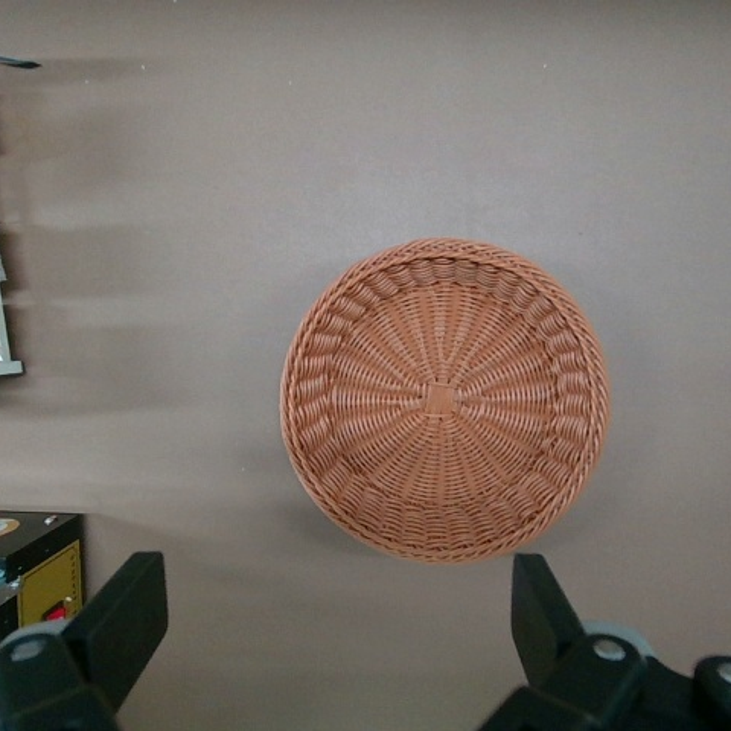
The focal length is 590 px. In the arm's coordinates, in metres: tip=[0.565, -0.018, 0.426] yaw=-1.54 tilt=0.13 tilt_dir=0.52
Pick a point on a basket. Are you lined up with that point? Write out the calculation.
Basket: at (442, 404)
Going straight down, the gripper lands at: (399, 403)
Gap right in the picture ≈ 0.042 m
Gap up in the picture ≈ -0.001 m
Picture right, in the arm's axes = (cos(yaw), sin(yaw)) = (cos(-1.54), sin(-1.54)) = (0.031, -1.000)
Picture up, in the arm's axes = (-sin(yaw), cos(yaw)) = (1.000, 0.031)
Move = gap right * picture right + gap up * picture up = 0.042 * (0.031, -1.000) + (-0.001) * (1.000, 0.031) = (0.000, -0.042) m
New position = tip + move = (0.565, -0.018) + (0.000, -0.042) = (0.565, -0.060) m
Distance to move = sqrt(0.000^2 + (-0.042)^2) = 0.042 m
Lined up (within 0.02 m)? 0.042 >= 0.02, so no
